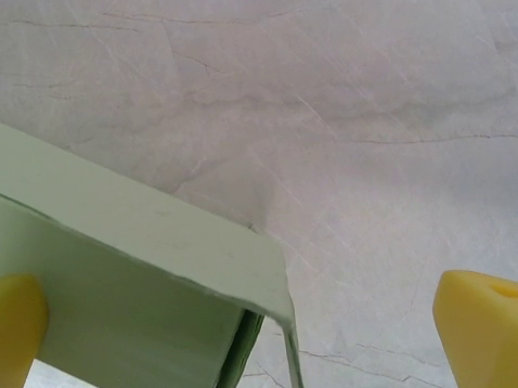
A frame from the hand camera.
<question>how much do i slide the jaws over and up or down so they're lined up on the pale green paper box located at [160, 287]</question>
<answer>16 mm left / 2 mm up</answer>
